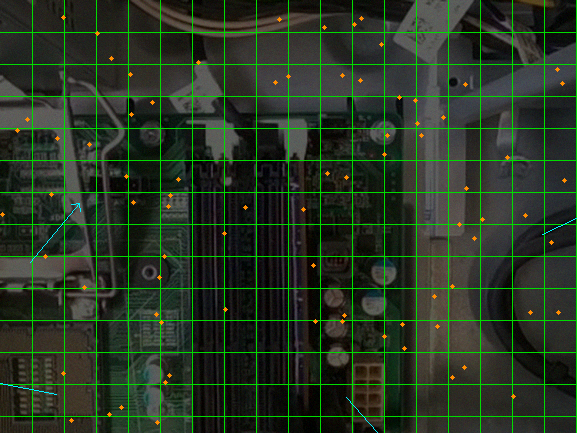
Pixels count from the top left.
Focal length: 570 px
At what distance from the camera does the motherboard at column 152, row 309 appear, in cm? 17.7 centimetres
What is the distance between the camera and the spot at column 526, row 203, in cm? 19.7 centimetres
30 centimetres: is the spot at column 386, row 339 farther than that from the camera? no
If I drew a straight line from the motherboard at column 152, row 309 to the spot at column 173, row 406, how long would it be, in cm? 3.2 centimetres
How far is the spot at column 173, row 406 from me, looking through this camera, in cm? 17.9 centimetres
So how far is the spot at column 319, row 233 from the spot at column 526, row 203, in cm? 7.5 centimetres
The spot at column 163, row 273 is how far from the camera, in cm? 17.6 centimetres
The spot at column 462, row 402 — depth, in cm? 19.9 centimetres
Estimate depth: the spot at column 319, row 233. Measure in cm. 17.7 centimetres
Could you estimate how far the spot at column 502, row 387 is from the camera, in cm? 20.0 centimetres
